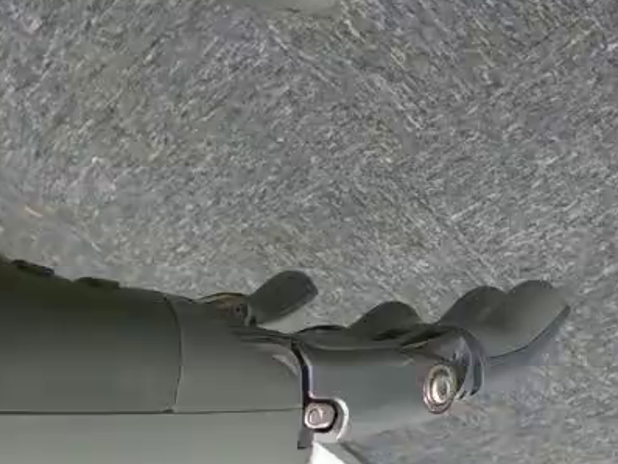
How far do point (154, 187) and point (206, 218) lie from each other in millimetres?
82

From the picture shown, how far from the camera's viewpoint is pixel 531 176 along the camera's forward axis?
79.2 cm

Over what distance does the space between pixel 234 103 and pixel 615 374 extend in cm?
67.4

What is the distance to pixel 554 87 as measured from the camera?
2.339ft

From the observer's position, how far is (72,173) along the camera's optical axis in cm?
98.6

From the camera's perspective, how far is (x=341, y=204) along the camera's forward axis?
2.944 feet

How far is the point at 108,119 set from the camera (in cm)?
90.8

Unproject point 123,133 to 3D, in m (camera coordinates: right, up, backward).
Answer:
(-0.241, 0.131, -0.914)

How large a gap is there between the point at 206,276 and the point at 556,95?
587 millimetres

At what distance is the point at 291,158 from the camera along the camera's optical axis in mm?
869

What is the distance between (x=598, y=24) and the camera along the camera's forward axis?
25.77 inches

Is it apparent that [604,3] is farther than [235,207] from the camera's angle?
No

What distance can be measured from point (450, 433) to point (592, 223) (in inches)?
20.23

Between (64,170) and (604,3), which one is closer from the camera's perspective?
(604,3)

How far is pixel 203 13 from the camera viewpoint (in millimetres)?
772

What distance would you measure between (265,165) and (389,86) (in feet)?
0.681

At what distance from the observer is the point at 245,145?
0.876 meters

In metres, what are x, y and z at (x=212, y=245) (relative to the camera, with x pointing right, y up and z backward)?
(-0.138, -0.019, -1.009)

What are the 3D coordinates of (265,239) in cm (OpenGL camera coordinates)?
(-5.9, -1.0, -97.2)

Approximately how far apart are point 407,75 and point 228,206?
32.9 cm

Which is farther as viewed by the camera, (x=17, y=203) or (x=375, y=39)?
(x=17, y=203)
